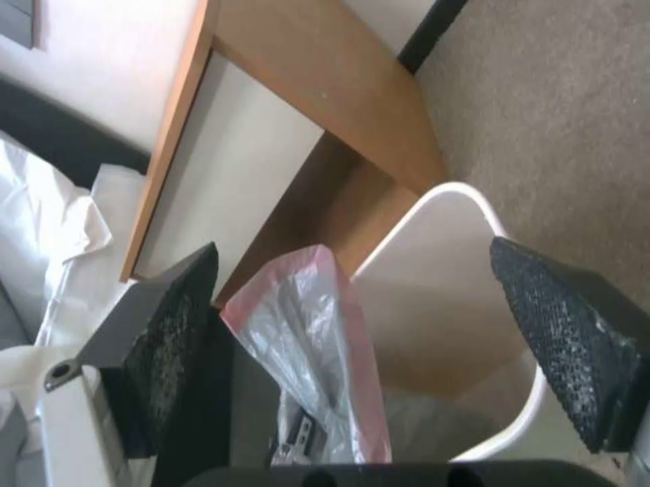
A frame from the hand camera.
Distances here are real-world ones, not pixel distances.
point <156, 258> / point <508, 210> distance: 575 millimeters
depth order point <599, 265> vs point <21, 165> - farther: point <21, 165>
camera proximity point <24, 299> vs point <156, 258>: point <156, 258>
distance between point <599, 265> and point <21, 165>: 978 millimeters
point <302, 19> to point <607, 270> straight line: 486 millimeters
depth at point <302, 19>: 490 millimeters
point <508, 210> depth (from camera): 509 millimeters
